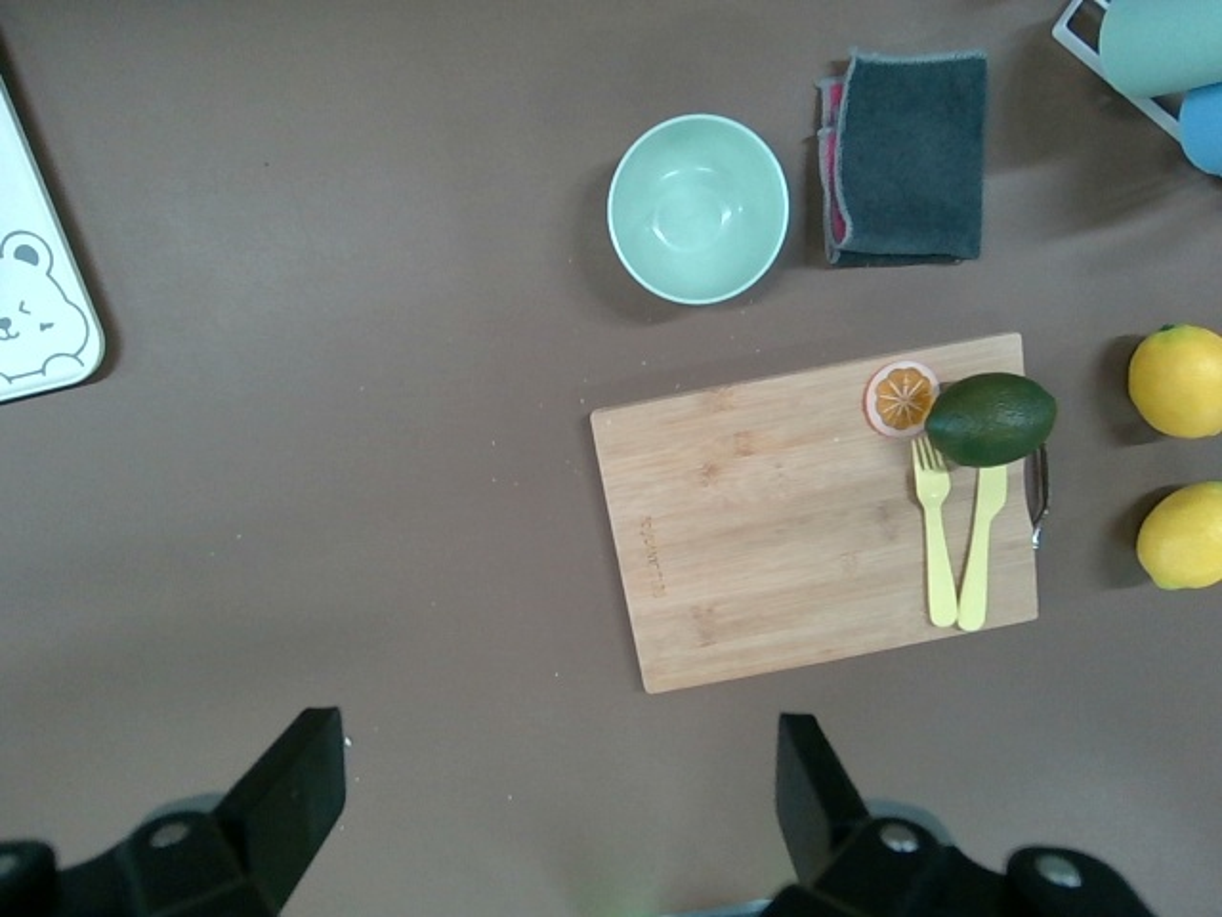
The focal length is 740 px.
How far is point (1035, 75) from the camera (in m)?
0.519
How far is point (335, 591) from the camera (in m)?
0.596
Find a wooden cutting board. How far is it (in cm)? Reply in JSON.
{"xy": [770, 535], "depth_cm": 57.9}
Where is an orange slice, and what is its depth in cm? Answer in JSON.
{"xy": [902, 392], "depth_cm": 55.1}
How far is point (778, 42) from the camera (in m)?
0.513
